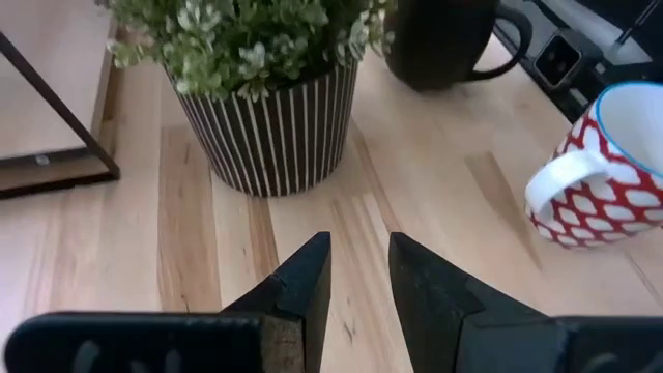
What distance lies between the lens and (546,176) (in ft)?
0.681

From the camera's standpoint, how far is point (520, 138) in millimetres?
332

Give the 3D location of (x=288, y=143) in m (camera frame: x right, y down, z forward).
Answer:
(-0.030, -0.031, 0.226)

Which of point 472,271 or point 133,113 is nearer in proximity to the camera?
point 472,271

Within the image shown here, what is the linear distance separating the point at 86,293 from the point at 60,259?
38 millimetres

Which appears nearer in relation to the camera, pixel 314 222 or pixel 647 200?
pixel 647 200

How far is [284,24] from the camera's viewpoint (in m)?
0.158

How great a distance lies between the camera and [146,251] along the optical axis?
0.253 m

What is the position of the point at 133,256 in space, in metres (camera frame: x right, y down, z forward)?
(-0.151, 0.050, 0.251)

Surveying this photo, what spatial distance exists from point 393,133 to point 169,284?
0.763 feet

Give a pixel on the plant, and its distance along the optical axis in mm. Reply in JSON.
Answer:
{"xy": [259, 62], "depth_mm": 155}

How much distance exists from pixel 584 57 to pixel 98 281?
0.464 m

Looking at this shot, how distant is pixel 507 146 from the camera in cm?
32.5

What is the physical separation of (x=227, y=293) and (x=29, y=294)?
0.137m

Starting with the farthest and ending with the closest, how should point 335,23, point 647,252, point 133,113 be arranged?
1. point 133,113
2. point 647,252
3. point 335,23

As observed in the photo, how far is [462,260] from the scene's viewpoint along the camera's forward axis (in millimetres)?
259

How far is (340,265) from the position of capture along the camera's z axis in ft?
0.830

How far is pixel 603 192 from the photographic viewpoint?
203mm
